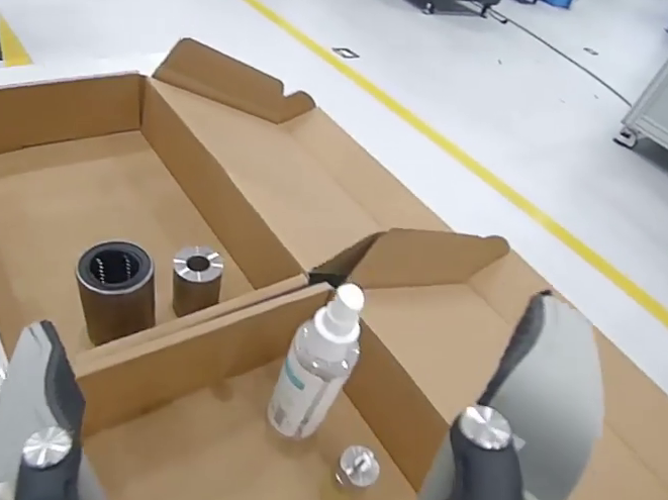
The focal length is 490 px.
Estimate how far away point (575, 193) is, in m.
2.04
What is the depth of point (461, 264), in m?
0.46
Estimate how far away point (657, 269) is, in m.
1.79
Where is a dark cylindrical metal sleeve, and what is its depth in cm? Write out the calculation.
Position in the image: (115, 275)
Opposite edges: (80, 298), (153, 283)
Size in pixels = sqrt((153 - 80)**2 + (298 - 283)**2) = 75 px
True size ~ 4.9 cm
Depth = focal length * true size / size in pixels = 490 * 4.9 / 75 = 32.0 cm
